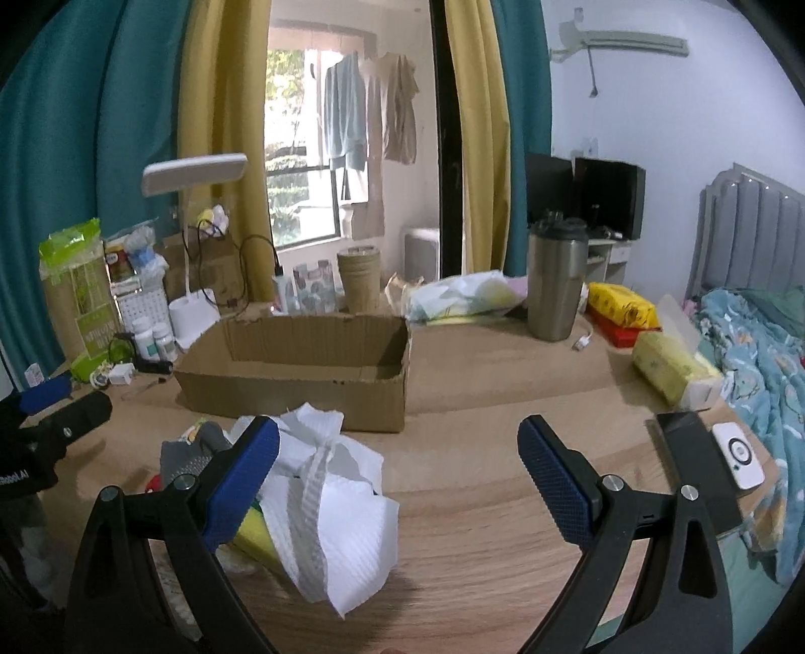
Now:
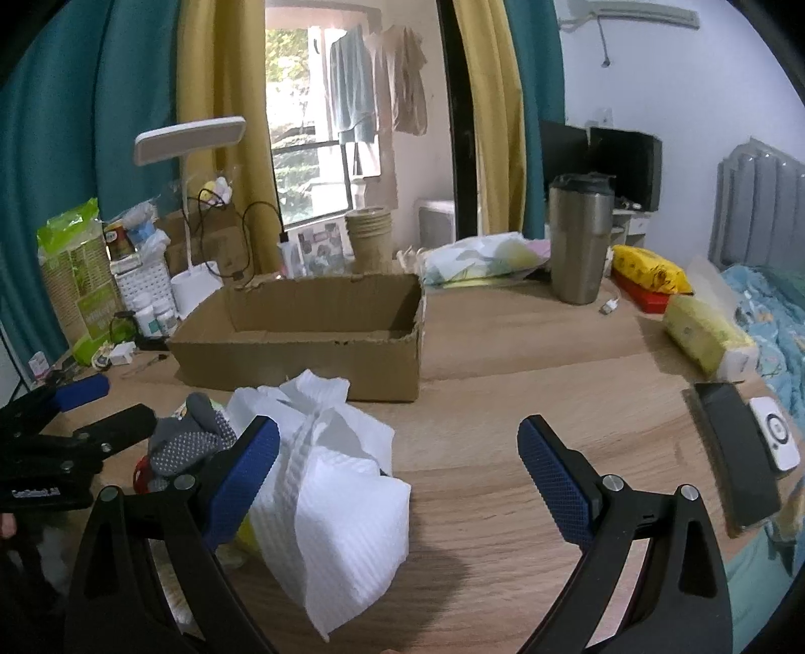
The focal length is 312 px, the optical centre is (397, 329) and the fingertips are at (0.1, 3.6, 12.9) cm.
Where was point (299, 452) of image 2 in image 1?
[315, 476]
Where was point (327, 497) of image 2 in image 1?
[332, 513]
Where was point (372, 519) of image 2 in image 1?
[369, 530]
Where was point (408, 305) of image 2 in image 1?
[395, 344]
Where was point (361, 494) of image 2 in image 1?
[360, 510]
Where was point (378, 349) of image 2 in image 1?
[369, 388]
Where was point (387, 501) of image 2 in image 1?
[381, 516]
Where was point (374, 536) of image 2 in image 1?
[372, 544]
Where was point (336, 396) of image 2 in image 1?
[333, 427]
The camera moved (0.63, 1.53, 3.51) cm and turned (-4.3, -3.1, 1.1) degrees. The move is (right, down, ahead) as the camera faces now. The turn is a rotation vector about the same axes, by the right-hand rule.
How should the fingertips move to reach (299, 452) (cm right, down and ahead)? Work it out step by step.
Same point in image 1: (315, 476)
Lens distortion: large, but it mostly cancels out here
Corrected for the turn = (315, 476) rotated by (4.3, 3.1, -1.1) degrees = (338, 448)
Shift in x = 338 − 299 = 39 px
Pixels from centre = 338 − 397 = -59 px
Depth = (focal length × move right − pixels from centre × move ahead) / shift = (312 × 0.63 − (-59) × 3.51) / 39 = (196.56 − (-207.09)) / 39 = 403.65 / 39 = 10.3 cm
Right of the camera ≈ -3.6 cm
Down from the camera ≈ 4.5 cm
Offset = (right, down, depth) − fingertips = (-3.6, 4.5, 10.3) − (0.1, 3.6, 12.9) = (-3.7, 0.9, -2.6) cm
Would the fingertips close on that exact spot? maybe
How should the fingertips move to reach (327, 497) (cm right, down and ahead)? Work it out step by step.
Same point in image 1: (332, 513)
Lens distortion: large, but it mostly cancels out here
Corrected for the turn = (332, 513) rotated by (4.3, 3.1, -1.1) degrees = (355, 482)
Shift in x = 355 − 327 = 28 px
Pixels from centre = 355 − 397 = -42 px
Depth = (focal length × move right − pixels from centre × move ahead) / shift = (312 × 0.63 − (-42) × 3.51) / 28 = (196.56 − (-147.42)) / 28 = 343.98 / 28 = 12.3 cm
Right of the camera ≈ -3.2 cm
Down from the camera ≈ 7.6 cm
Offset = (right, down, depth) − fingertips = (-3.2, 7.6, 12.3) − (0.1, 3.6, 12.9) = (-3.3, 4.0, -0.6) cm
Would the fingertips close on that exact spot? no
